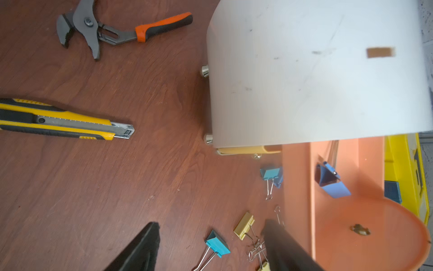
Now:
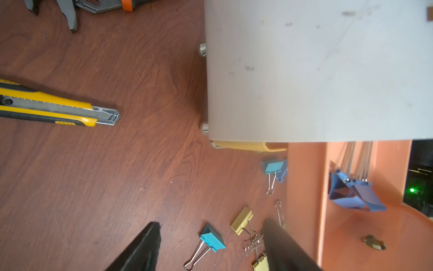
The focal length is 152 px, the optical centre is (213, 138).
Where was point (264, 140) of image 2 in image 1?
[262, 143]
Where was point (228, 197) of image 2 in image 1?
[230, 203]
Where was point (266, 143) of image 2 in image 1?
[265, 147]
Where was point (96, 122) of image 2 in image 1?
[114, 136]
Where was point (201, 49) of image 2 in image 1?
[203, 70]
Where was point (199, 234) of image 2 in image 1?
[204, 240]
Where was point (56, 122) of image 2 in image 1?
[80, 137]
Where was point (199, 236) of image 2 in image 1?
[205, 241]
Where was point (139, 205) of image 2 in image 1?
[150, 212]
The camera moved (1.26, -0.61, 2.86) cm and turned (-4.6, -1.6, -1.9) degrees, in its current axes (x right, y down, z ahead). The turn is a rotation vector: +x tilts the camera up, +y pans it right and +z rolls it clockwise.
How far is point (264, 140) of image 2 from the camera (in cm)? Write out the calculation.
Match in image 1: (262, 143)
Lens distortion: small
Without the rotation = (262, 143) rotated by (4.6, 1.6, 1.9) degrees = (267, 132)
Parallax in y = 132 - 140 = -8 px, too small to triangulate
Estimated depth ≈ 10.9 cm
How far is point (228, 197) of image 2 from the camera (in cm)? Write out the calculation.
Match in image 1: (230, 203)
Lens distortion: small
Without the rotation = (230, 203) rotated by (4.6, 1.6, 1.9) degrees = (232, 190)
Parallax in y = 190 - 197 = -7 px, too small to triangulate
Estimated depth ≈ 31.3 cm
